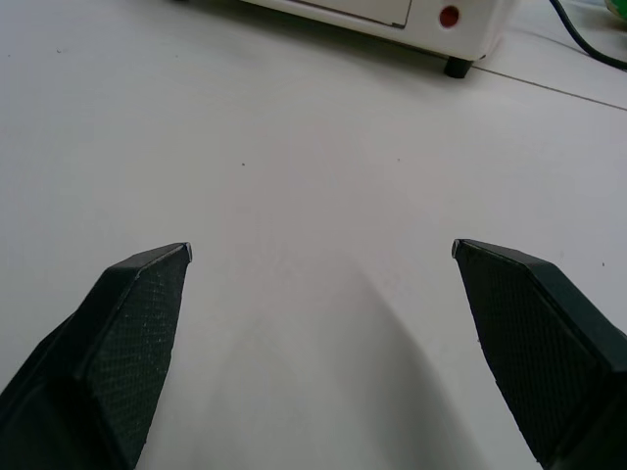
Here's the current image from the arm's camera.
- more remote of pixel <154, 364> and pixel <326, 398>: pixel <326, 398>
- dist pixel <154, 364> to pixel <553, 45> (inches): 16.1
- distance from pixel <585, 352> to pixel <362, 381> (inches): 2.5
- pixel <585, 352> or pixel <362, 381> in front: pixel <585, 352>
- pixel <78, 309>-to-pixel <553, 45> depth gap (inches): 10.8
- pixel <472, 306> z distance from camera (inches): 3.7
